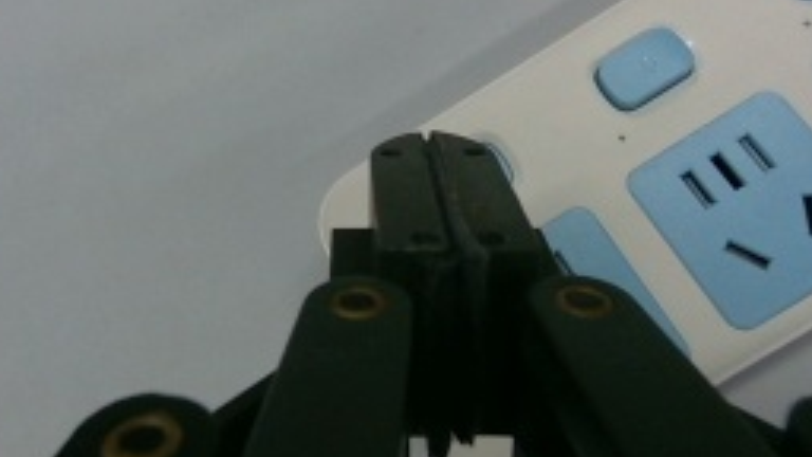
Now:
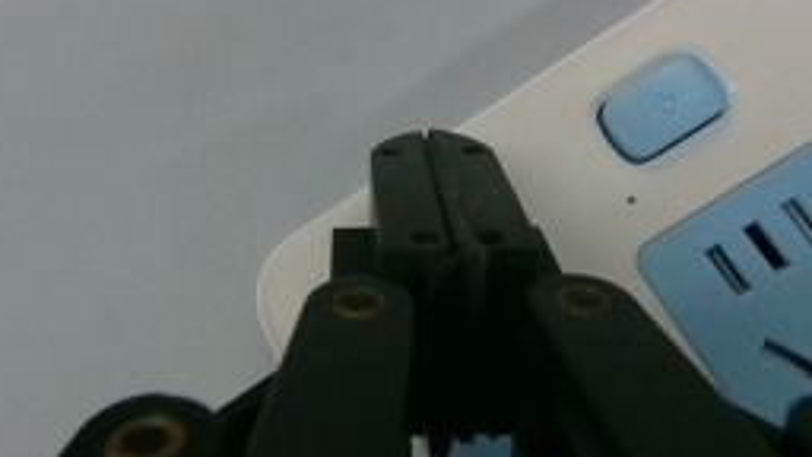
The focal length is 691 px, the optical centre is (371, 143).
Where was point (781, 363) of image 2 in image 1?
[741, 258]
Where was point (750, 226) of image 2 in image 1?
[714, 156]
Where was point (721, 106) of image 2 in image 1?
[690, 67]
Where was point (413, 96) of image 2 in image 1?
[442, 84]
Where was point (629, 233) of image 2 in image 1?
[620, 163]
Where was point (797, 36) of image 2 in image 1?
[746, 16]
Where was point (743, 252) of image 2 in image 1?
[709, 175]
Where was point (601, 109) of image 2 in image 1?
[597, 71]
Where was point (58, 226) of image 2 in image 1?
[133, 193]
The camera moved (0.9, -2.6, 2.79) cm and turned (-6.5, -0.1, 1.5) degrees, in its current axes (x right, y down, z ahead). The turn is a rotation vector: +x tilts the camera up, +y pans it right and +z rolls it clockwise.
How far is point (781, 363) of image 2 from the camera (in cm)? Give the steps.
Match in image 1: (741, 258)
Lens distortion: small
Corrected for the turn = (741, 258) rotated by (6.5, 0.1, -1.5) degrees = (740, 169)
Shift in y = 169 - 363 = -194 px
Pixels from centre = 169 - 143 = 26 px
Depth = (focal length * move down - pixels from centre * move ahead) / shift = (691 * (-2.6) - 26 * 2.79) / (-194) = (-1796.6 - 72.54) / (-194) = -1869.14 / (-194) = 9.6 cm
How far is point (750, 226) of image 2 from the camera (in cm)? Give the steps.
Match in image 1: (714, 156)
Lens distortion: small
Corrected for the turn = (714, 156) rotated by (6.5, 0.1, -1.5) degrees = (716, 68)
Shift in y = 68 - 226 = -158 px
Pixels from centre = 68 - 143 = -75 px
Depth = (focal length * move down - pixels from centre * move ahead) / shift = (691 * (-2.6) - (-75) * 2.79) / (-158) = (-1796.6 - (-209.25)) / (-158) = -1587.35 / (-158) = 10.0 cm
